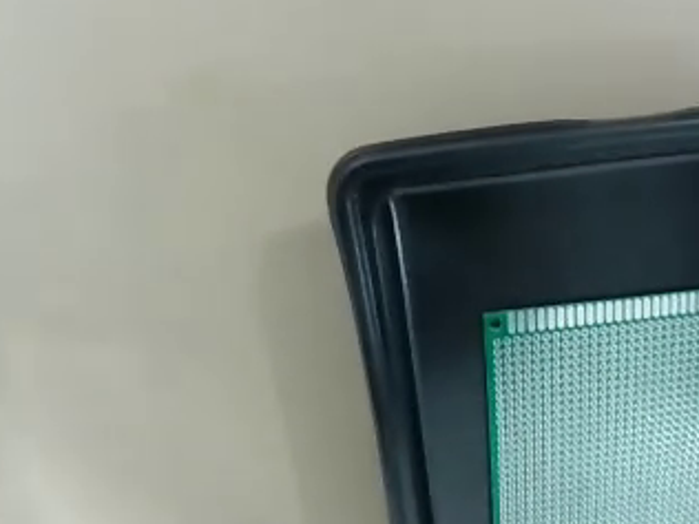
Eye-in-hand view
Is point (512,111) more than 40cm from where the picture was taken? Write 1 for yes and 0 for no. 0
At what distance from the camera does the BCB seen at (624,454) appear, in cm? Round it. 21cm.
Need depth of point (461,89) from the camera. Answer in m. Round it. 0.18m.
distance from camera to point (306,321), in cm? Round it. 19cm.
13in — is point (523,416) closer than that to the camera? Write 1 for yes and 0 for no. 1
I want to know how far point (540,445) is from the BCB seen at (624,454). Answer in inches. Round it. 1in.
